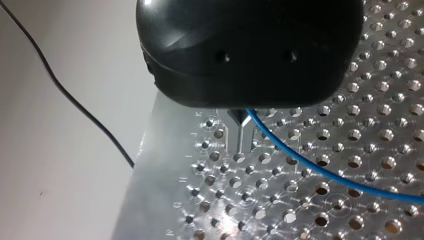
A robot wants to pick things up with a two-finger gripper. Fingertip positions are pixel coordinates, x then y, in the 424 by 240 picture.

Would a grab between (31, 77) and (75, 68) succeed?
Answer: Yes

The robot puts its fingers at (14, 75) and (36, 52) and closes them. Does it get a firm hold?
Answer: No

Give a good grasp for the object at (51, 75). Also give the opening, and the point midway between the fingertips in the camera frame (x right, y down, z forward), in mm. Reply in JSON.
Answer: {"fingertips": [[34, 62], [50, 49]], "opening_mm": 27, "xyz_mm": [-228, -97, 404]}

